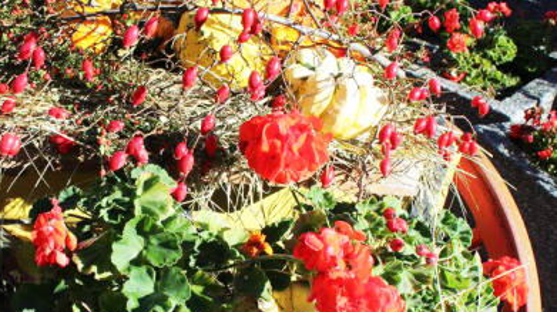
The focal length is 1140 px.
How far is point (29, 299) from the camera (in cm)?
133.2
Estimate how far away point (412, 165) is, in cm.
166.7
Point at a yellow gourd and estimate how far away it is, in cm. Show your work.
Pixel: (336, 91)
Endpoints: (294, 61), (378, 121)
Size in pixels = √((378 - 294)² + (121 - 61)²) = 103 px
Physical size ≈ 14.3 cm
Depth = focal length · physical size / size in pixels = 1140 · 14.3 / 103 = 158.3 cm
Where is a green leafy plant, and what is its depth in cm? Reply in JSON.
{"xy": [141, 292], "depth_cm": 127.4}
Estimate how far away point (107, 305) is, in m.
1.30
